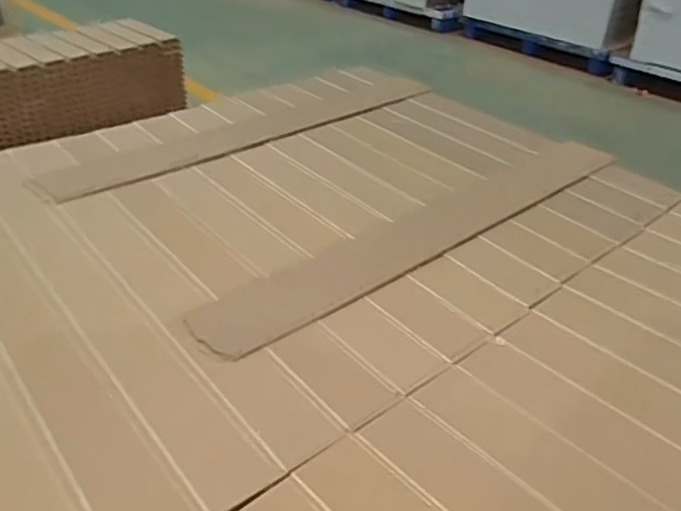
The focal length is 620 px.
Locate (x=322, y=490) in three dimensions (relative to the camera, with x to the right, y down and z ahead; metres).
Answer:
(-0.008, 0.108, 0.285)

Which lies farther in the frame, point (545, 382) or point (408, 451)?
point (545, 382)

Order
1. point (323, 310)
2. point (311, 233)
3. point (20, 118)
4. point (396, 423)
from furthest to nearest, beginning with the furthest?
point (20, 118) → point (311, 233) → point (323, 310) → point (396, 423)

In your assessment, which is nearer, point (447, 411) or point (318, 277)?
point (447, 411)

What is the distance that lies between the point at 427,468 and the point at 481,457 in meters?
0.028

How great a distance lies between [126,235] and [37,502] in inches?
8.52

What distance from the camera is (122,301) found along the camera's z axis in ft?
1.267

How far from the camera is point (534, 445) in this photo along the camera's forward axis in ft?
1.041

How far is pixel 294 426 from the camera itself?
31.5cm

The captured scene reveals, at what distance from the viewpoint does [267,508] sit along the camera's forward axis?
0.275 m

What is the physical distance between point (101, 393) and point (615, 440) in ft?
0.874

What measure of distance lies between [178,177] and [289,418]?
281 mm

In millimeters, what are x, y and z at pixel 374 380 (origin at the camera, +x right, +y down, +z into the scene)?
(19, 70, 346)

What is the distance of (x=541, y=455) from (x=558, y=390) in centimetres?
4.8

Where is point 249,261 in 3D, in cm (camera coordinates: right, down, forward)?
(-6.4, 0.4, 43.1)

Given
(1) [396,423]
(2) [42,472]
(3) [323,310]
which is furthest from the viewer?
(3) [323,310]

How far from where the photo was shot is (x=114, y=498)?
0.900ft

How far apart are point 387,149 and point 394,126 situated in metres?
0.056

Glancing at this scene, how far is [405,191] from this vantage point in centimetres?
52.4

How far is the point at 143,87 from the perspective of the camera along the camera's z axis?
1116 mm

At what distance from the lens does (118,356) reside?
0.347m

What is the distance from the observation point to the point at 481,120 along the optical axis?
25.71 inches
